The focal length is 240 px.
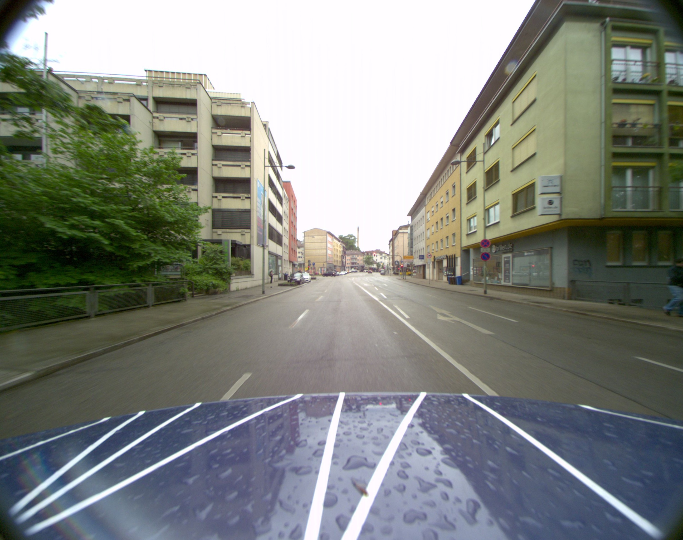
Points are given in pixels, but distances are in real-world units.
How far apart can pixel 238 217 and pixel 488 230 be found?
71.3 ft

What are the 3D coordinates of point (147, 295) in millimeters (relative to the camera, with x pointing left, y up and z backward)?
(9098, -1058, -11186)

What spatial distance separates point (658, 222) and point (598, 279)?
3.20 metres

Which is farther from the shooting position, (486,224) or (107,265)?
(486,224)

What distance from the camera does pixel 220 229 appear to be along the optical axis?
23068 millimetres

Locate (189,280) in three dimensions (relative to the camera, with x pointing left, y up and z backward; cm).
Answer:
(939, -47, -1473)

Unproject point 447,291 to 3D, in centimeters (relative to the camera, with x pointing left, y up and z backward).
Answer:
(-886, -160, -2036)

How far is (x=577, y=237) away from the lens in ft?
38.8

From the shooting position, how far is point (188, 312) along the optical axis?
31.1 ft

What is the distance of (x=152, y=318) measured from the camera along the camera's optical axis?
822cm

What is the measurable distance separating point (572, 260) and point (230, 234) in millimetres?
25093

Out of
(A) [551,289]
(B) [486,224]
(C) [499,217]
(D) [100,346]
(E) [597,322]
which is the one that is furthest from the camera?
(B) [486,224]

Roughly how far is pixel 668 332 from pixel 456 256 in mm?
22027

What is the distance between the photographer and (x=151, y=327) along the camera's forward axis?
6.98 m

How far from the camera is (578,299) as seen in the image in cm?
1185

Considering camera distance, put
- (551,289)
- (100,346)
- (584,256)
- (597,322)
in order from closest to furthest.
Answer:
1. (100,346)
2. (597,322)
3. (584,256)
4. (551,289)

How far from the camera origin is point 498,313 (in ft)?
31.2

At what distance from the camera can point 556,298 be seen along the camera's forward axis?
41.5 ft

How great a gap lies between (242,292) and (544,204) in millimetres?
18843

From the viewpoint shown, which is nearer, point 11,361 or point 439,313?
point 11,361

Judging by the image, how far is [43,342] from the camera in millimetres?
5445

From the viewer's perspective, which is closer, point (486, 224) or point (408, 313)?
point (408, 313)

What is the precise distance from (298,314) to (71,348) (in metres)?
5.92
